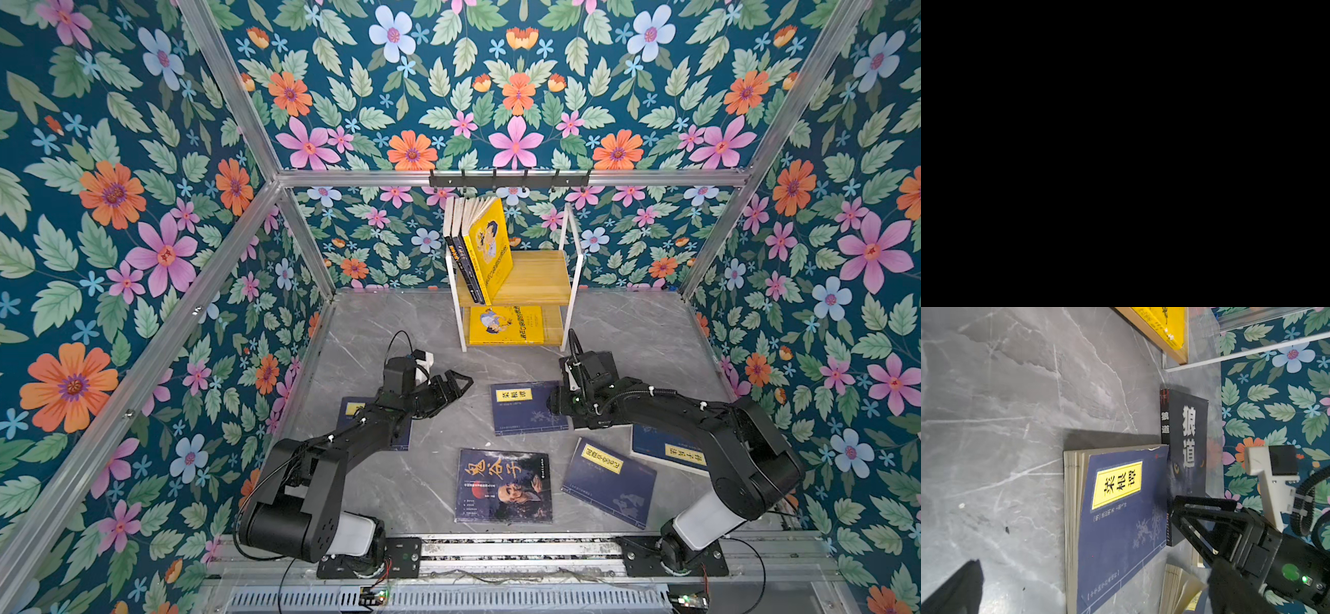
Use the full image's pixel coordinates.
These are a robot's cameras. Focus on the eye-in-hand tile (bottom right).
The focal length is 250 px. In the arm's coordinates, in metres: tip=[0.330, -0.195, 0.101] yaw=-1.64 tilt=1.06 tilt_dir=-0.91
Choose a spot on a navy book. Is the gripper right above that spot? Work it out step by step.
Navy book: pixel (1119, 530)
Spot straight below the gripper: (972, 541)
Offset right in the picture ≈ 0.140 m
Offset up in the picture ≈ -0.016 m (measured in the arm's xy plane; from this camera angle, the point appears above the landing spot)
Picture right, in the arm's axes = (cos(yaw), sin(yaw)) = (cos(-1.64), sin(-1.64)) = (-0.069, -0.998)
Picture up, in the arm's axes = (-sin(yaw), cos(yaw)) = (0.998, -0.069)
Move = offset right · picture right + offset up · picture up = 0.140 · (-0.069, -0.998) + (-0.016) · (0.998, -0.069) = (-0.026, -0.139) m
New position = tip + move = (0.330, -0.195) + (-0.026, -0.139) = (0.304, -0.334) m
Length of the move = √((-0.026)² + (-0.139)²) = 0.141 m
Lined up (within 0.02 m)? 0.141 ≥ 0.02, so no
